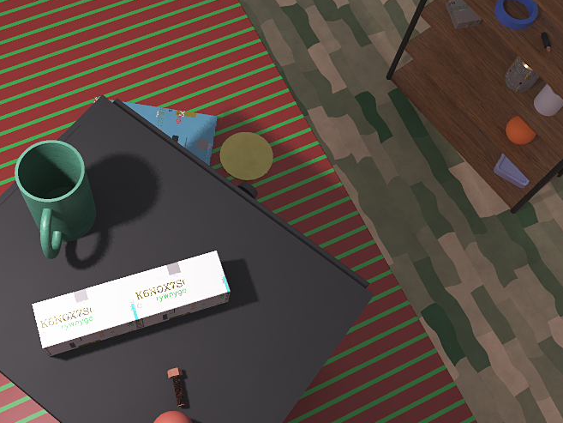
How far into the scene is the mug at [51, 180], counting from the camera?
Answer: The mug at [51, 180] sits about 0.83 meters away.
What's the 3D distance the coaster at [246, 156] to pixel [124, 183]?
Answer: About 0.44 meters, straight-line.
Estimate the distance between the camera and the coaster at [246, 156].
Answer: Approximately 1.29 meters.
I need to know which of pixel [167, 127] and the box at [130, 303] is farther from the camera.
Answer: The farther one is pixel [167, 127].
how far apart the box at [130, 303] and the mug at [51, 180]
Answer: approx 0.17 meters
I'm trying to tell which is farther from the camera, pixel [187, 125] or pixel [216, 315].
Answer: Pixel [187, 125] is the more distant one.
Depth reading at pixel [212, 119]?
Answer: Close to 1.30 meters.
